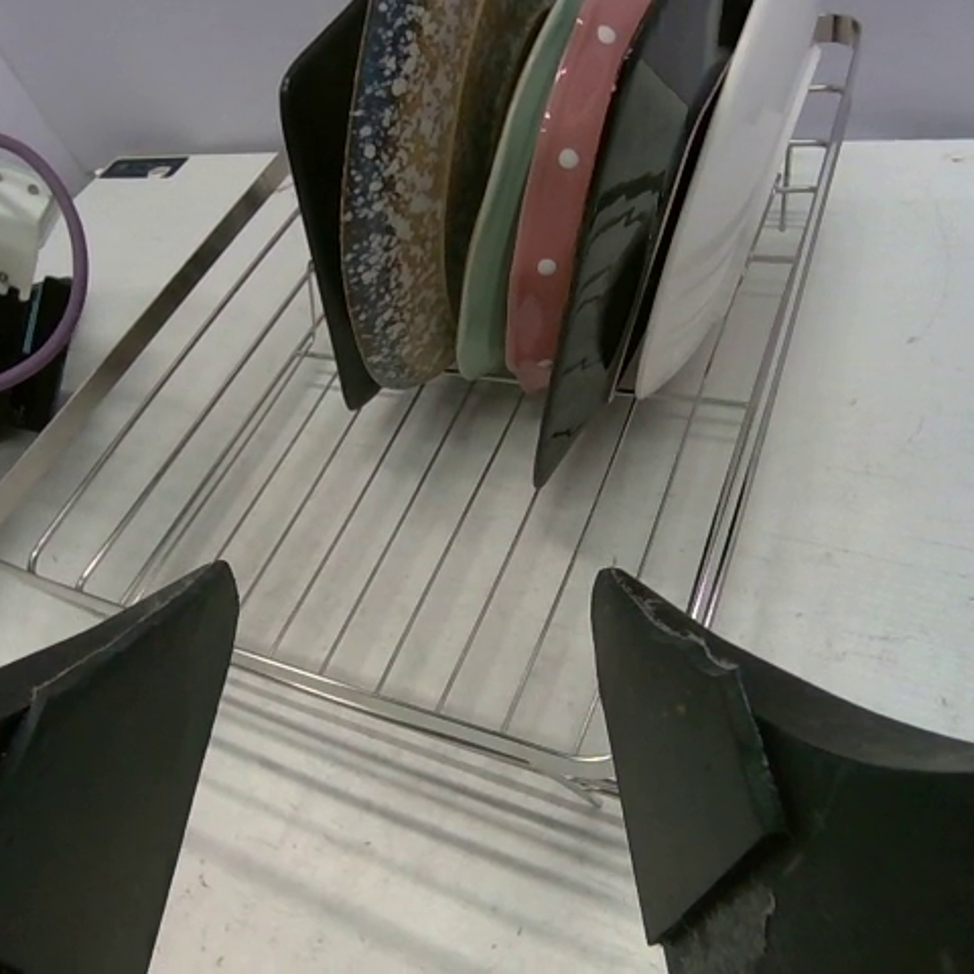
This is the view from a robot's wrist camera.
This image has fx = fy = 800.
Of the grey speckled seen at (x=414, y=39) and the dish rack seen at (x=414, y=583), which is nearer to your fingertips?
Answer: grey speckled
